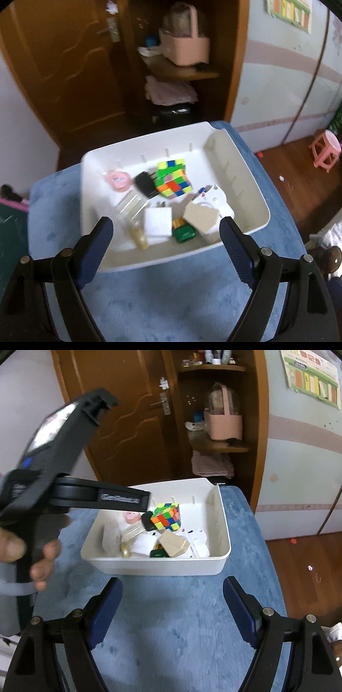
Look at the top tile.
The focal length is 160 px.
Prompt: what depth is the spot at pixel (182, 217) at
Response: 28 centimeters

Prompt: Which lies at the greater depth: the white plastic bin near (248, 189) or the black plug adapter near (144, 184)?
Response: The black plug adapter

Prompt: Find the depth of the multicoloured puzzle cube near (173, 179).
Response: 29 centimeters

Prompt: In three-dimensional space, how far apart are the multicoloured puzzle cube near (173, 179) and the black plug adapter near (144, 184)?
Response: 8 centimeters

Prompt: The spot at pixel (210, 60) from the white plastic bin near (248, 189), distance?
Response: 66 centimeters

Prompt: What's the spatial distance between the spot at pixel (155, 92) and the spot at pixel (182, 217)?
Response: 82 centimeters

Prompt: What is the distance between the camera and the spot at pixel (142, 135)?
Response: 134 centimeters

